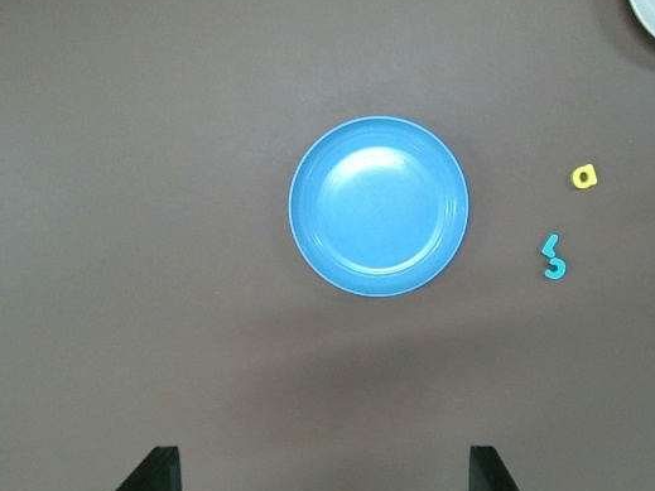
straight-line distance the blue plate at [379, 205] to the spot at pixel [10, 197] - 43.3cm
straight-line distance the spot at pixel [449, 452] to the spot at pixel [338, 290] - 25.0cm
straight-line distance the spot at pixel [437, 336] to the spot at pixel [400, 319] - 4.9cm
